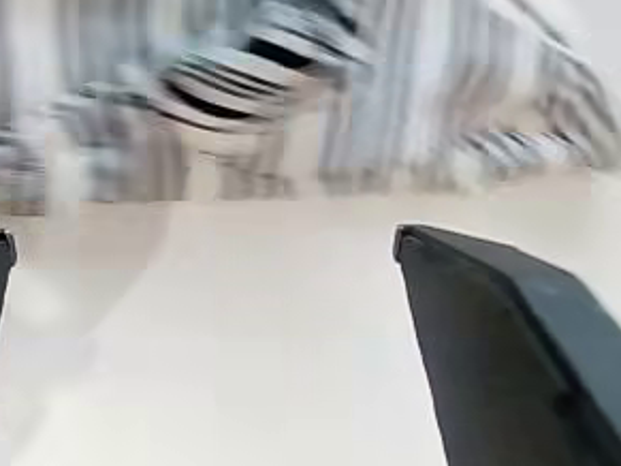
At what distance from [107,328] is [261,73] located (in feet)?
0.25

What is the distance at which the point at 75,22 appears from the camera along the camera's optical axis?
0.507 feet

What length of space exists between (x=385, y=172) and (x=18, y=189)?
11.8 cm

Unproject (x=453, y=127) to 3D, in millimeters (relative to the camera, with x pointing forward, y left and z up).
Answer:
(236, -49, 37)

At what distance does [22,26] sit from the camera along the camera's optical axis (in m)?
0.15

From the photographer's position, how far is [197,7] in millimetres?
174

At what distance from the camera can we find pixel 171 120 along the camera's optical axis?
164 mm

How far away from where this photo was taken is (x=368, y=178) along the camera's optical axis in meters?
0.21

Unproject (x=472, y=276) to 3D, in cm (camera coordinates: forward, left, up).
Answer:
(8.2, -1.9, -0.5)

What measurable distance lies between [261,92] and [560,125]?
0.15m

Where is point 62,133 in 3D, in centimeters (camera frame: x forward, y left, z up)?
(14.8, 5.9, 2.4)

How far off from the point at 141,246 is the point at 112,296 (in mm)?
15

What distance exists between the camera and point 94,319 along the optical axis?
6.00 inches

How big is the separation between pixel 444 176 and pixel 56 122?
137 millimetres

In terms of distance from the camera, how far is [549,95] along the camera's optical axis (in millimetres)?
260

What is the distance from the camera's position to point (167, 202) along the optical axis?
0.554 feet

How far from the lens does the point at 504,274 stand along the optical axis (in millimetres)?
77
